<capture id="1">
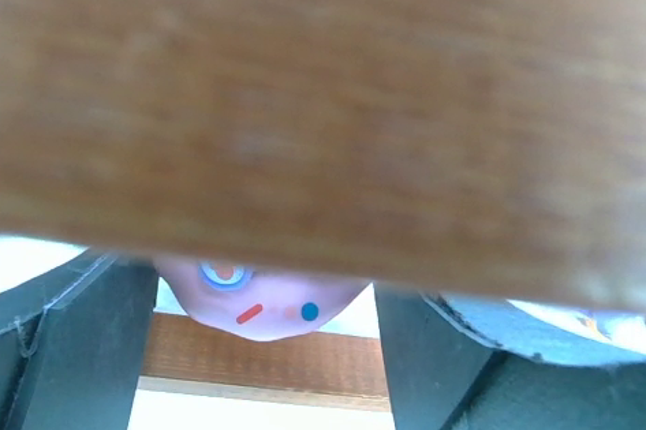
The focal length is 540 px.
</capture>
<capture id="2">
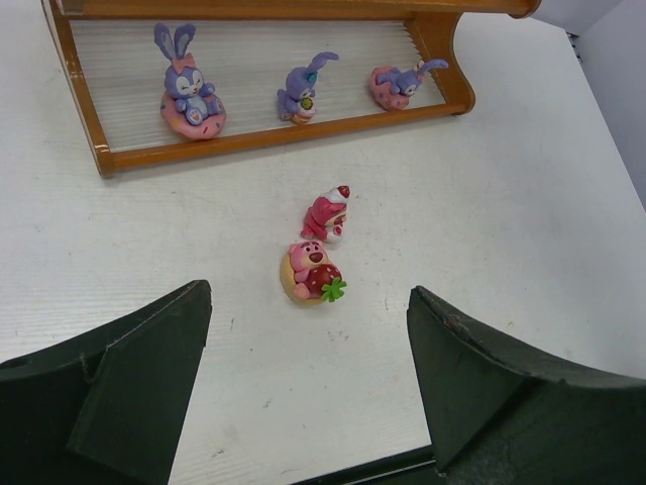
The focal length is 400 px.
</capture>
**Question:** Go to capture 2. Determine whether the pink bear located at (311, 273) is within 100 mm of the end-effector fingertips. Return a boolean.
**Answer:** false

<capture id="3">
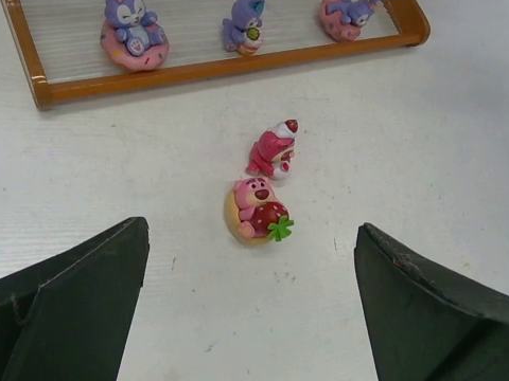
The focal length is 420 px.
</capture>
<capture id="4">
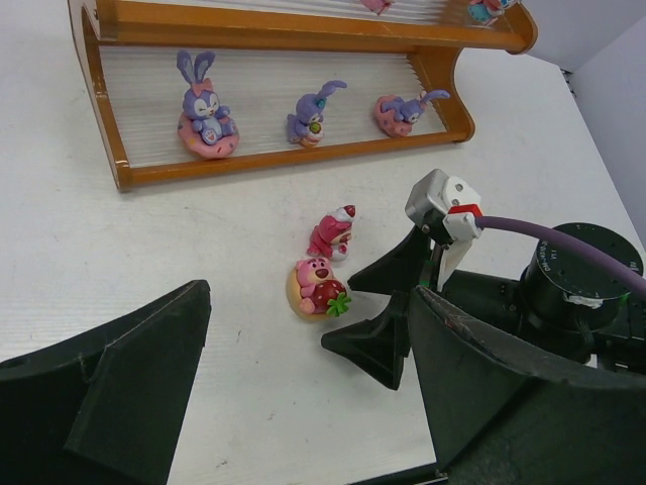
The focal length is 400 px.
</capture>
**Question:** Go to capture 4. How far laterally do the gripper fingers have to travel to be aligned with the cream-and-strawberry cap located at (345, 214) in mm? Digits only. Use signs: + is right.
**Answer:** 26

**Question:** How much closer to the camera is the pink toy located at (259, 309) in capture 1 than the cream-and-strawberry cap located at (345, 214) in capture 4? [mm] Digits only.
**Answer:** 266

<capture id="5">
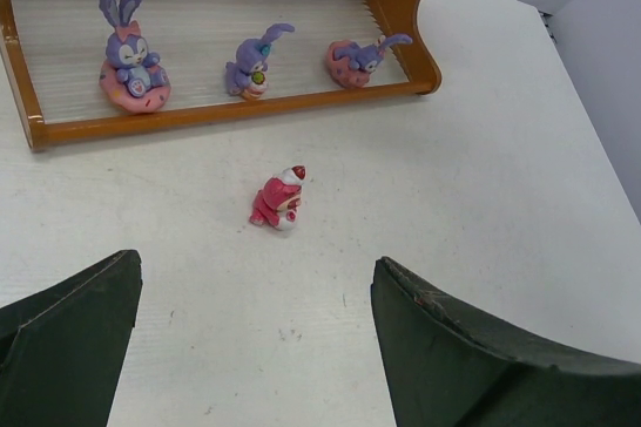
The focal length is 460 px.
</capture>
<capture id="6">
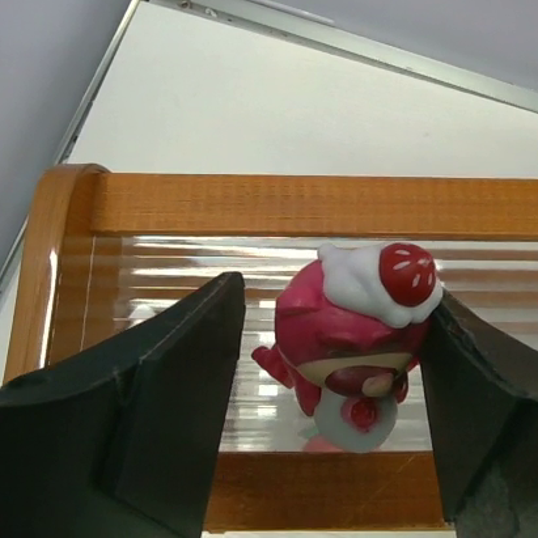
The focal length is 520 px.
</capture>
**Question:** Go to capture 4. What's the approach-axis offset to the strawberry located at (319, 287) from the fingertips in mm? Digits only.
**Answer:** 124

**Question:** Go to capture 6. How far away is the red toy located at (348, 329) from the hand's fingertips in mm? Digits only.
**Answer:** 37

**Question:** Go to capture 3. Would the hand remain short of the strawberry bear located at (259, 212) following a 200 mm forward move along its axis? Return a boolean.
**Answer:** false

